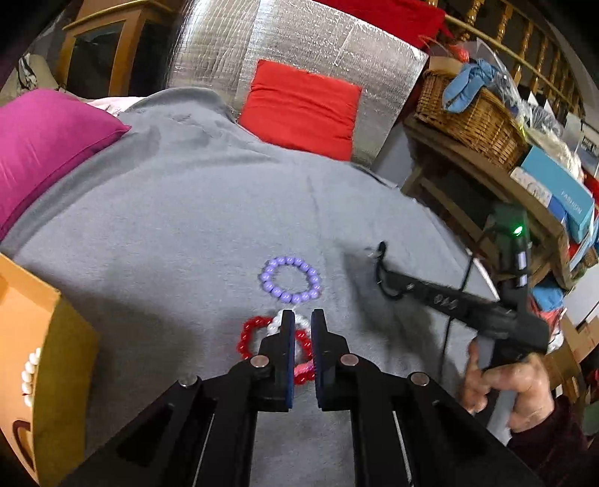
measured depth of the spot at pixel (203,349) (millimeters): 150
viewer distance to the spot at pixel (336,82) (millimeters): 683
the spot at pixel (119,188) camera distance (millimeters): 235
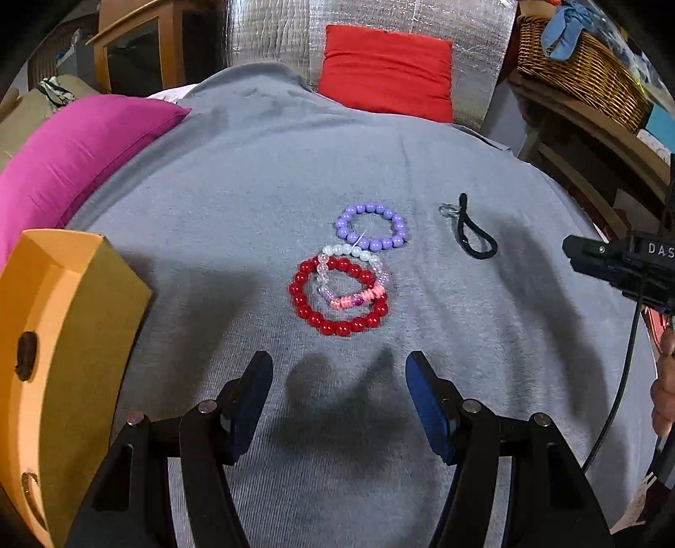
measured depth of the spot at pixel (235,318) (millimeters): 156
viewer distance to the spot at pixel (292,121) (millimeters): 373
the spot at pixel (311,181) camera distance (millimeters): 252
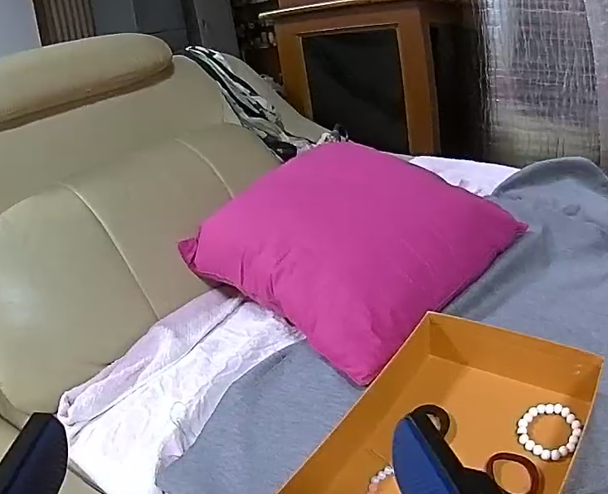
measured depth of the spot at pixel (231,392) (millimeters): 558
viewer distance to the spot at pixel (250,319) (millimeters): 717
the spot at pixel (295,138) camera distance (millimeters): 1109
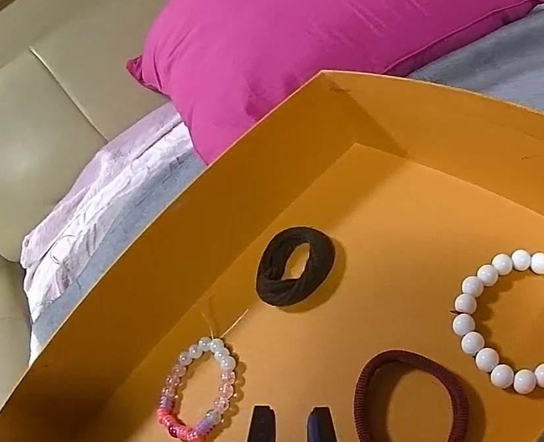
measured depth of the spot at pixel (135,79) (millimeters): 542
viewer distance to the spot at pixel (335,0) (millimeters): 311
the spot at pixel (123,422) camera distance (millimeters): 205
